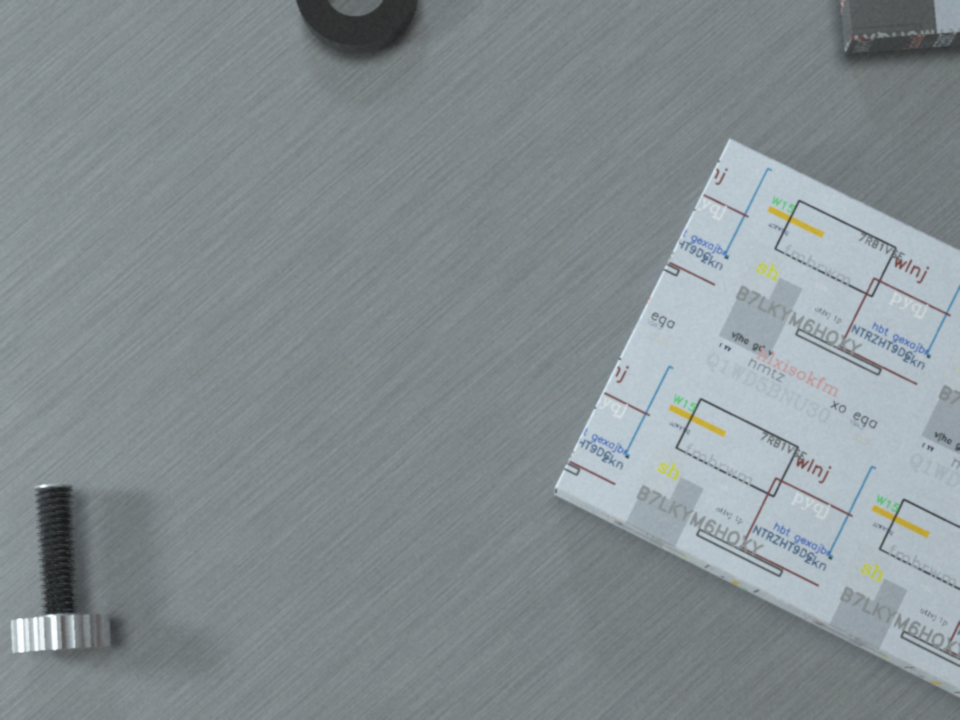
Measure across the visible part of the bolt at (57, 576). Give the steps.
Physical size ≈ 8.4 cm
Endpoints: (52, 484), (61, 650)
Size in the image = sqrt((61 - 52)^2 + (650 - 484)^2) = 166 px
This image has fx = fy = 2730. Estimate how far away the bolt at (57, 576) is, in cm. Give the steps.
Depth = focal length * physical size / size in the image = 2730 * 8.4 / 166 = 138.1 cm
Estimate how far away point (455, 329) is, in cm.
137.4
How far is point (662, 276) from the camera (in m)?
1.324
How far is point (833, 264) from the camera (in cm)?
132.3
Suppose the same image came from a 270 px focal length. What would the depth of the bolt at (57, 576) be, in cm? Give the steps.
Depth = focal length * physical size / size in the image = 270 * 8.4 / 166 = 13.7 cm
